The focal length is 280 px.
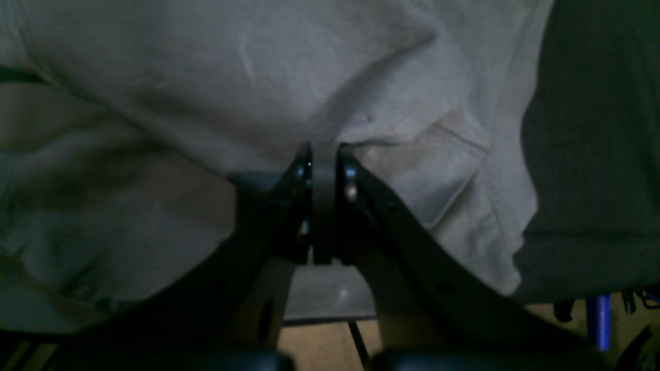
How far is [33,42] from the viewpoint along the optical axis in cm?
10.4

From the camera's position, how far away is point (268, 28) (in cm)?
11.6

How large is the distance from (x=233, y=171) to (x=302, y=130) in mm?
36

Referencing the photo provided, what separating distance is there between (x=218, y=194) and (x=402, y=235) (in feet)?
0.321

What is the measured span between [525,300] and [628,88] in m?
0.150

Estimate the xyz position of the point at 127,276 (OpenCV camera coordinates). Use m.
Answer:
(-0.099, 0.044, 0.137)

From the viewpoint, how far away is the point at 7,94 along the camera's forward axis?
0.111 m

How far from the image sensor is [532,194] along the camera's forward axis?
0.570 ft

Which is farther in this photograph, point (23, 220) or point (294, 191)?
point (23, 220)

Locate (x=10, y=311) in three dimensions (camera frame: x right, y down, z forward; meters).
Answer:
(-0.152, 0.060, 0.131)

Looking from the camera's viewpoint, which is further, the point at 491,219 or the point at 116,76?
the point at 491,219

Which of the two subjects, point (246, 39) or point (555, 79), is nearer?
point (246, 39)

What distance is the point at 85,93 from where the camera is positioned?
4.47 inches

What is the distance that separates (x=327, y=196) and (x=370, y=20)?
85 mm

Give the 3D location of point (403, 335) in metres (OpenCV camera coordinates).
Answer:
(0.017, 0.035, 0.066)

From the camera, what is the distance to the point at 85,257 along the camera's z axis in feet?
0.432

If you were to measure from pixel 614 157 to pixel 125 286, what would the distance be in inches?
11.68

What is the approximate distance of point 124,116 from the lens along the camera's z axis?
0.117 meters

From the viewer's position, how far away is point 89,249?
0.431 feet

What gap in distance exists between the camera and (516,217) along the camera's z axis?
0.545 ft

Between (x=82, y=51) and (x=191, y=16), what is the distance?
4.4cm
